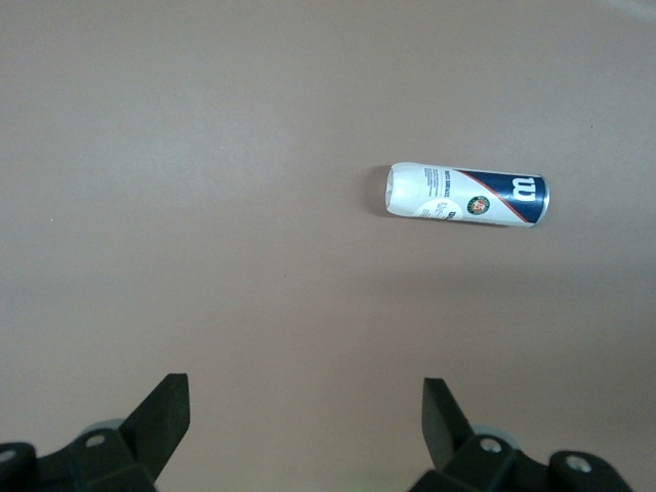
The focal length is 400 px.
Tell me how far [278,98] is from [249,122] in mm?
54

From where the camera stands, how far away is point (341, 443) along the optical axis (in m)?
0.672

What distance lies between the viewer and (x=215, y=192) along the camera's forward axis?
599mm

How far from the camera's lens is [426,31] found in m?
0.562

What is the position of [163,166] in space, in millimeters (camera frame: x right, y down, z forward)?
(-251, -125, 591)

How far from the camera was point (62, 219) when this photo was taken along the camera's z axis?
1.983 feet

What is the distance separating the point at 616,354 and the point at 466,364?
9.76 inches

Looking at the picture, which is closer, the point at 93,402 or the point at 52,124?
the point at 52,124

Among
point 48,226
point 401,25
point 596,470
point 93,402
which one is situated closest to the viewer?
point 596,470

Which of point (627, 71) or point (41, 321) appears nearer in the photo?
point (627, 71)

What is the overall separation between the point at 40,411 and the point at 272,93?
64.5cm

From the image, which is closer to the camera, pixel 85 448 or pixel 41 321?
pixel 85 448

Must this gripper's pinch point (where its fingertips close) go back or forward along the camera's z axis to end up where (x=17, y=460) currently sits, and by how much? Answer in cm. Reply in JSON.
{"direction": "back", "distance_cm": 7.0}

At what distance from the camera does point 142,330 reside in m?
0.636

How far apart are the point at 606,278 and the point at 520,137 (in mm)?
266

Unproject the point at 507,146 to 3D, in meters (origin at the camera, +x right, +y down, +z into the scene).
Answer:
(0.264, -0.156, 0.591)

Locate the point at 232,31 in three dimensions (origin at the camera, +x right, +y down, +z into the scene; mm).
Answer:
(-141, -311, 560)

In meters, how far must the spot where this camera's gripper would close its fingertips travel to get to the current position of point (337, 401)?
0.530

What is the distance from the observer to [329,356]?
2.116 feet

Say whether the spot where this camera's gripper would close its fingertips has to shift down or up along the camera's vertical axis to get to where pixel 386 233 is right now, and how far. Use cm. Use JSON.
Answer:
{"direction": "up", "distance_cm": 8.9}

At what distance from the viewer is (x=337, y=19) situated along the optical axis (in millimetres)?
559

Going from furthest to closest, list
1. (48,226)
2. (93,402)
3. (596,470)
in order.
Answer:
(93,402) → (48,226) → (596,470)

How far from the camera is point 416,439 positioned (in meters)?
0.672

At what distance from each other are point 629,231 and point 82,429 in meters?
0.950

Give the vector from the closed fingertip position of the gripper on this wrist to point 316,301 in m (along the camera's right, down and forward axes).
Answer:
(-0.013, 0.019, 0.465)

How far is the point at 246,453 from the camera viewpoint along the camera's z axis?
26.60 inches

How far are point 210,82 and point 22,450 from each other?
1.852ft
